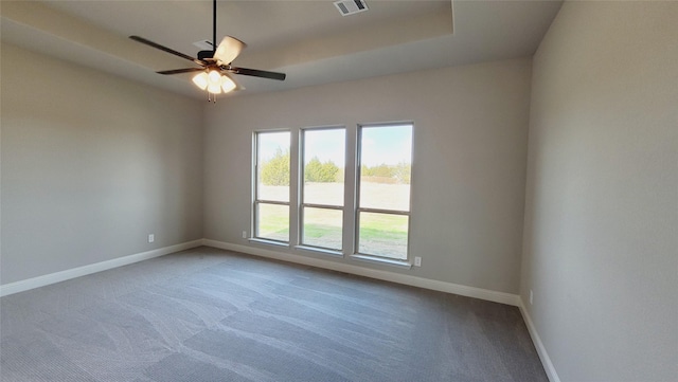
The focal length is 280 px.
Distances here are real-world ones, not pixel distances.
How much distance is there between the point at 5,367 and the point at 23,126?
8.85 feet

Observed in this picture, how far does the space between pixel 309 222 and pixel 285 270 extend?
0.86 m

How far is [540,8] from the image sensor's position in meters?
2.27

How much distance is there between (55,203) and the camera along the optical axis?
11.9ft

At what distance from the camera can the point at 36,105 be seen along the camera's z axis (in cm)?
340

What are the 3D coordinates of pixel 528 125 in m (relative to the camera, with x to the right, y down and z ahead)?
(2.08, -0.72, 3.12)

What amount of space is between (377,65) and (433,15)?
850 mm

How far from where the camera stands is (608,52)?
1498mm

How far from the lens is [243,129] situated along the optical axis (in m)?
5.07

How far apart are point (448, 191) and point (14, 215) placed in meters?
5.14

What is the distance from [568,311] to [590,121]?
1219 millimetres

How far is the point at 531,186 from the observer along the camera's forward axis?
2941 millimetres

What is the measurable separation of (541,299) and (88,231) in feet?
17.9

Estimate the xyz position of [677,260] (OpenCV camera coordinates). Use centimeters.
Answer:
(117, 24, 98)

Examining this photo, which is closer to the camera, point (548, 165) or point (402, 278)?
point (548, 165)

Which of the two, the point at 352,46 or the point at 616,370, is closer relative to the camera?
the point at 616,370

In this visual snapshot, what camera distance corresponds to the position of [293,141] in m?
4.59

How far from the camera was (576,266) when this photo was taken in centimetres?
178

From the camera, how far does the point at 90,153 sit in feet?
12.9

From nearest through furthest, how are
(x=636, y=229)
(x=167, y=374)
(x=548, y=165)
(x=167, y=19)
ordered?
1. (x=636, y=229)
2. (x=167, y=374)
3. (x=548, y=165)
4. (x=167, y=19)

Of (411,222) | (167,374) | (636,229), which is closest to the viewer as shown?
(636,229)

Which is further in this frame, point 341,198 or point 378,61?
point 341,198

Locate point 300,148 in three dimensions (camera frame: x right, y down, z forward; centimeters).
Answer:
(-63, -69, 459)
